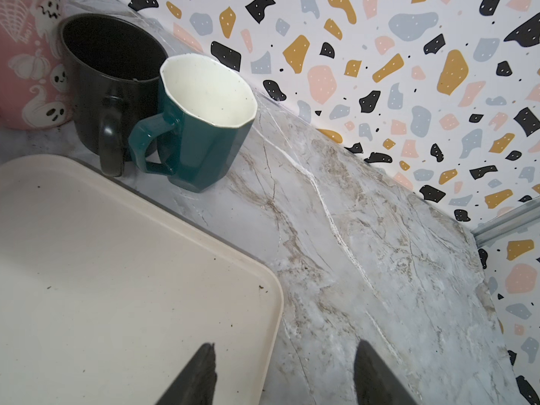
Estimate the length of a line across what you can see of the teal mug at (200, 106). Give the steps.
Physical span ≈ 11.7 cm
Endpoints: (168, 178), (220, 63)
Span in pixels = √((220 - 168)² + (178 - 63)²) = 126 px
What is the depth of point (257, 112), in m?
0.42
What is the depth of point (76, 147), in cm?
25.9
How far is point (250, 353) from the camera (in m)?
0.24
